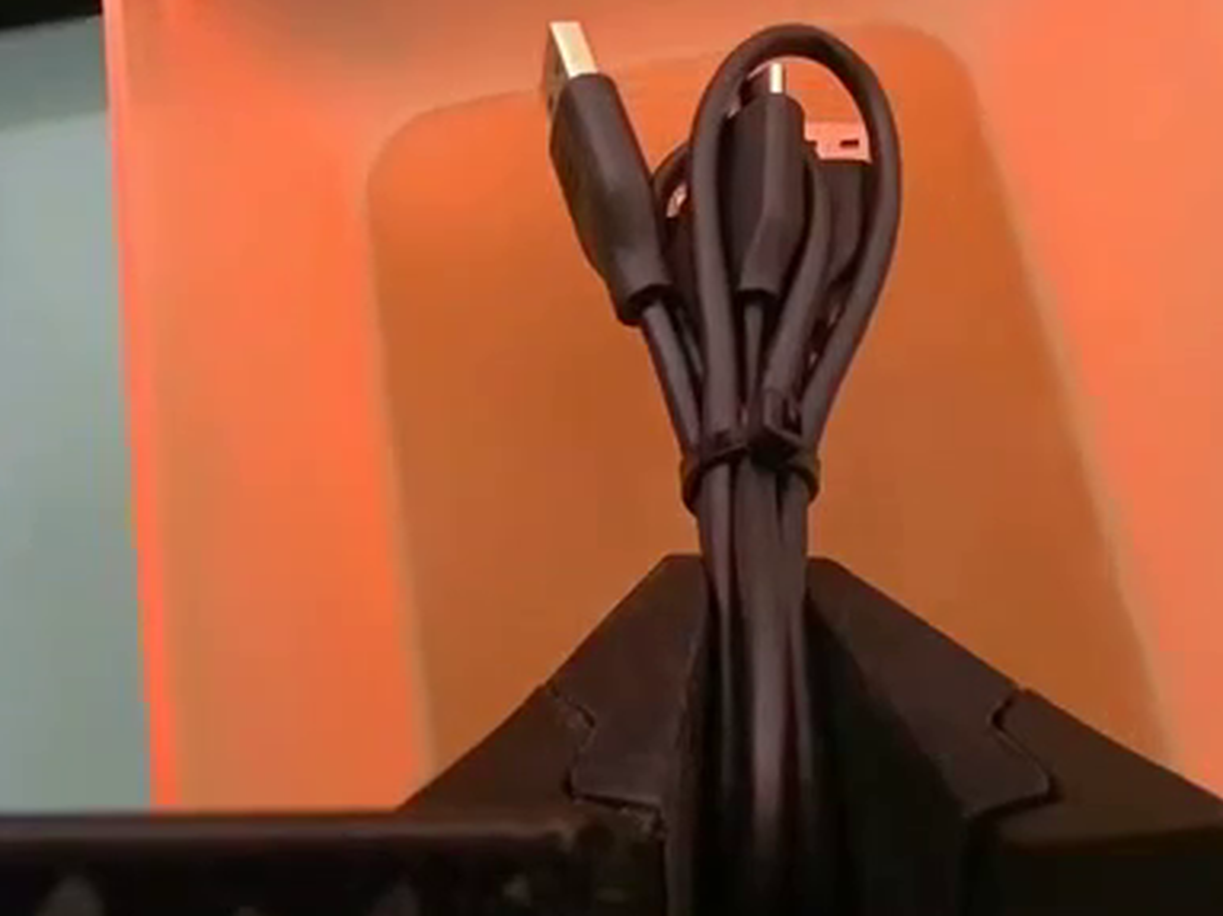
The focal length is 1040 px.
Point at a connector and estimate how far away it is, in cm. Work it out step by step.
Location: (595, 148)
Opposite edges: (563, 184), (641, 157)
Span in pixels = √((641 - 563)² + (184 - 157)²) = 83 px
Physical span ≈ 1.1 cm
Distance = focal length × physical span / span in pixels = 1040 × 1.1 / 83 = 13.8 cm
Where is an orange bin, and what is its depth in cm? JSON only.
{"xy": [1154, 489], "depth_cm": 16.5}
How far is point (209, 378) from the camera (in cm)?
12.4
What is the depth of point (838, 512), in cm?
16.6
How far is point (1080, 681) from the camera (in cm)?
15.8
